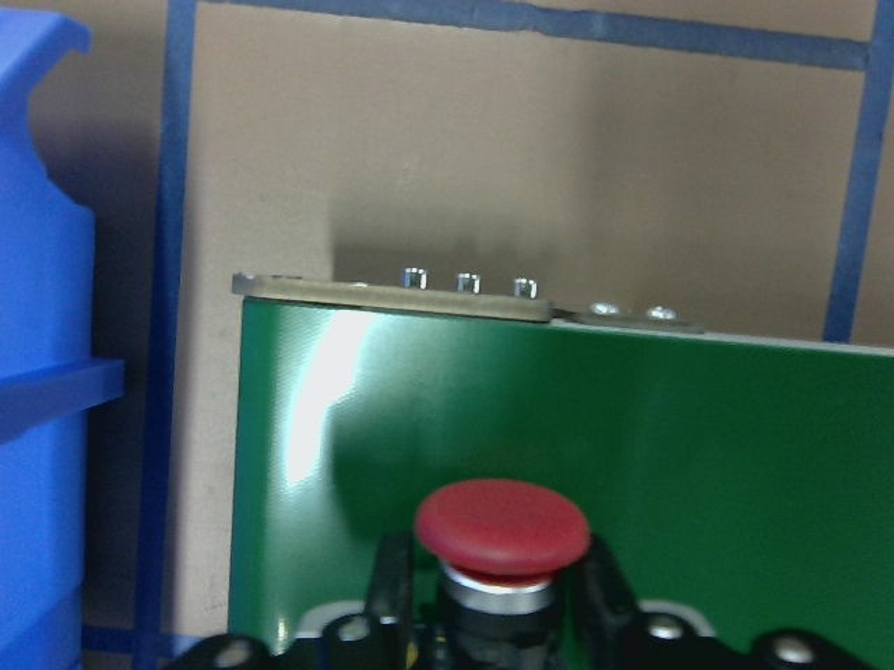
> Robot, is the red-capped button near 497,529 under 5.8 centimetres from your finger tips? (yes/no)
yes
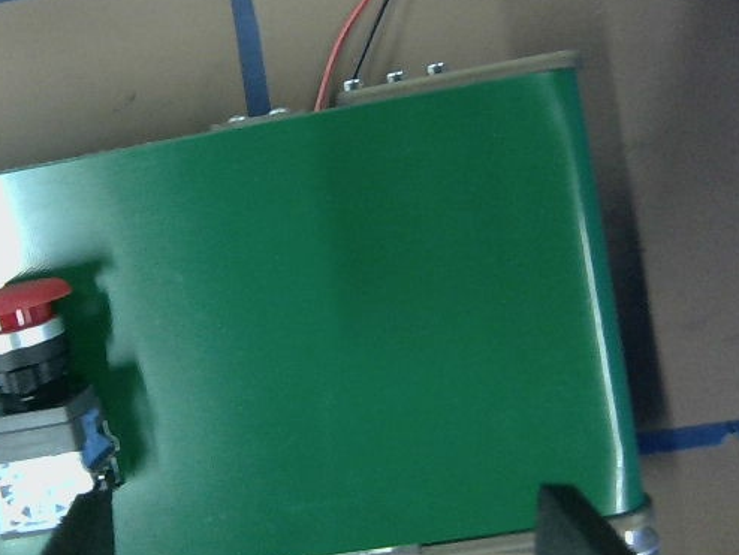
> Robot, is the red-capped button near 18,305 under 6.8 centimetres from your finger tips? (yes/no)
no
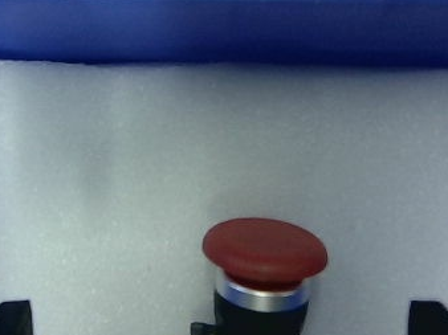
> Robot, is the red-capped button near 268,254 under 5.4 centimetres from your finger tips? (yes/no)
yes
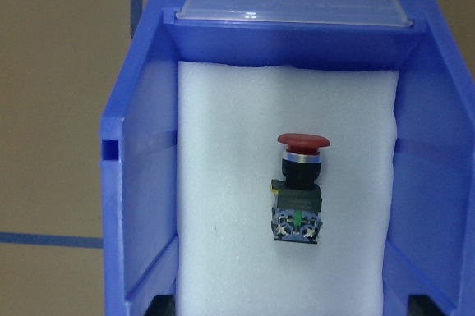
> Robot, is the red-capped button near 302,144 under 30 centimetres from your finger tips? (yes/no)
yes
